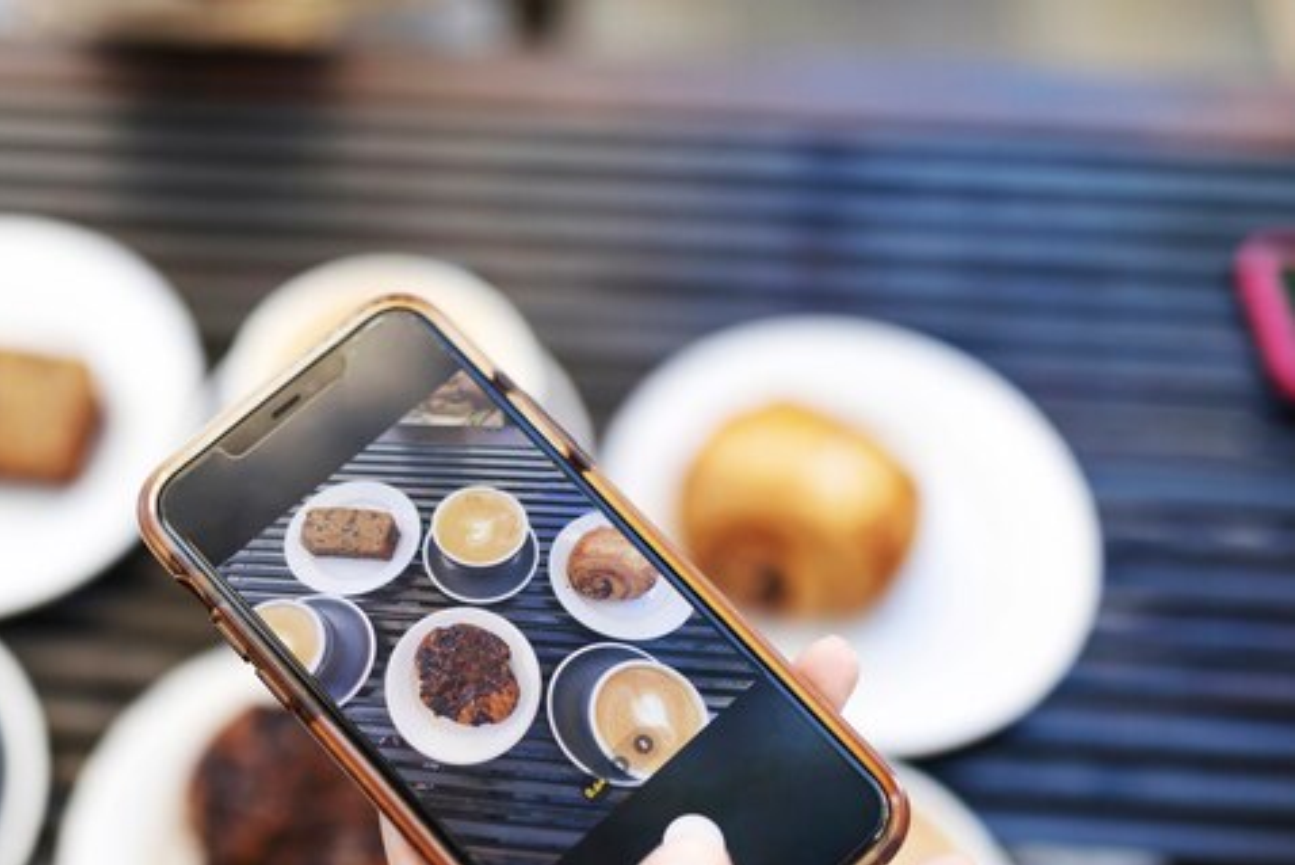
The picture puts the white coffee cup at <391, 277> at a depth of 26 in.
